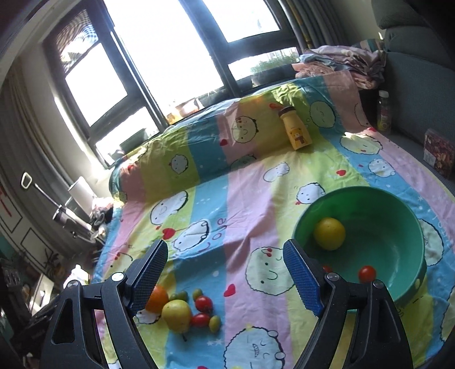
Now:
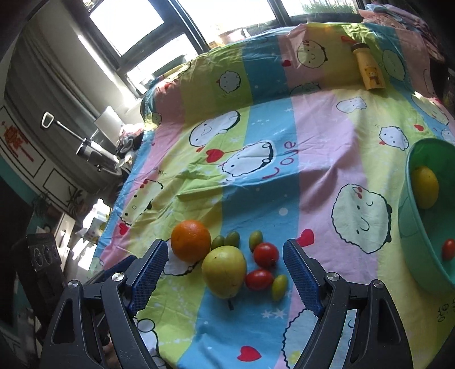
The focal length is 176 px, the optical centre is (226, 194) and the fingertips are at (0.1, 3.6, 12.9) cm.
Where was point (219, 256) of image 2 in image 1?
[170, 306]
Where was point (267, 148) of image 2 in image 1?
[204, 226]
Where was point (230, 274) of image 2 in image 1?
[178, 316]
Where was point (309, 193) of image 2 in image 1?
[231, 259]
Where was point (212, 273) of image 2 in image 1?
[167, 316]
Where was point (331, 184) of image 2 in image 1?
[246, 250]
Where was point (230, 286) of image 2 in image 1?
[180, 324]
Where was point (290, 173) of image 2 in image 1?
[217, 246]
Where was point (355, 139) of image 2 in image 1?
[271, 208]
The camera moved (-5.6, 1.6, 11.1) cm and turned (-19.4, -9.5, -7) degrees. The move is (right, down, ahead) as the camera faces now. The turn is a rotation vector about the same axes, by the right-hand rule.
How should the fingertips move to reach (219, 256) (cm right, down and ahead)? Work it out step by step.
Same point in image 1: (170, 306)
Lens distortion: too large to triangulate
Estimated depth ≈ 18.5 cm
Right of the camera ≈ -0.7 cm
Down from the camera ≈ 6.9 cm
From the fingertips = (right, down, depth) − fingertips = (-0.7, 6.9, 18.5) − (0.1, 3.6, 12.9) = (-0.8, 3.3, 5.6) cm
Would the fingertips close on that exact spot? no
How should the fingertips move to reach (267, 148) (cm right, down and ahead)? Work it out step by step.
Same point in image 1: (204, 226)
Lens distortion: small
Without the rotation = (204, 226) rotated by (19.4, 9.5, 7) degrees = (233, 165)
Shift in x = 233 − 267 = -34 px
Pixels from centre = 233 − 226 = 7 px
Depth = (focal length × move right − pixels from centre × move ahead) ÷ shift = (176 × (-5.6) − 7 × 11.1) ÷ (-34) = (-985.6 − 77.7) ÷ (-34) = -1063.3 ÷ (-34) = 31.3 cm
Right of the camera ≈ 7.6 cm
Down from the camera ≈ -8.5 cm
From the fingertips = (right, down, depth) − fingertips = (7.6, -8.5, 31.3) − (0.1, 3.6, 12.9) = (7.5, -12.1, 18.4) cm
Would the fingertips close on that exact spot? no
